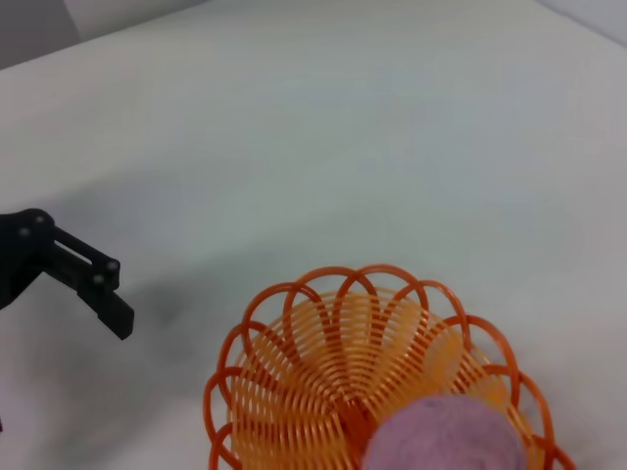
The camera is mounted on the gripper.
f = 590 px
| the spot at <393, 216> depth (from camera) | 37.9 centimetres. |
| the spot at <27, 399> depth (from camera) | 32.0 centimetres. |
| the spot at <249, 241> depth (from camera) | 38.4 centimetres. |
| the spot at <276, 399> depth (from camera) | 27.7 centimetres. |
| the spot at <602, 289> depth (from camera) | 31.3 centimetres. |
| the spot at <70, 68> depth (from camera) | 62.1 centimetres. |
